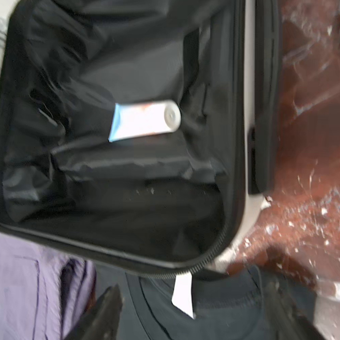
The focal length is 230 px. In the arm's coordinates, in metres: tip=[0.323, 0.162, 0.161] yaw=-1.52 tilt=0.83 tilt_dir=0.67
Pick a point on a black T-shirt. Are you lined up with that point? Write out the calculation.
Black T-shirt: pixel (208, 331)
Spot straight below the gripper: (272, 247)
Error right in the picture: about -0.057 m
Error up in the picture: about -0.071 m
Picture right, in the arm's axes = (cos(yaw), sin(yaw)) = (cos(-1.52), sin(-1.52)) = (0.051, -0.999)
Picture up, in the arm's axes = (-sin(yaw), cos(yaw)) = (0.999, 0.051)
Move = error right * picture right + error up * picture up = -0.057 * (0.051, -0.999) + (-0.071) * (0.999, 0.051) = (-0.074, 0.053) m
New position = tip + move = (0.323, 0.162) + (-0.074, 0.053) = (0.249, 0.215) m
Distance to move = sqrt((-0.074)^2 + 0.053^2) = 0.091 m
Lined up (within 0.02 m)? 0.091 >= 0.02, so no
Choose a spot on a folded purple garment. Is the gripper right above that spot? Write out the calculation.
Folded purple garment: pixel (21, 296)
Spot straight below the gripper: (272, 247)
Error right in the picture: about -0.417 m
Error up in the picture: about -0.099 m
Picture right, in the arm's axes = (cos(yaw), sin(yaw)) = (cos(-1.52), sin(-1.52)) = (0.051, -0.999)
Picture up, in the arm's axes = (-sin(yaw), cos(yaw)) = (0.999, 0.051)
Move = error right * picture right + error up * picture up = -0.417 * (0.051, -0.999) + (-0.099) * (0.999, 0.051) = (-0.120, 0.412) m
New position = tip + move = (0.323, 0.162) + (-0.120, 0.412) = (0.203, 0.574) m
Distance to move = sqrt((-0.120)^2 + 0.412^2) = 0.429 m
Lined up (within 0.02 m)? 0.429 >= 0.02, so no
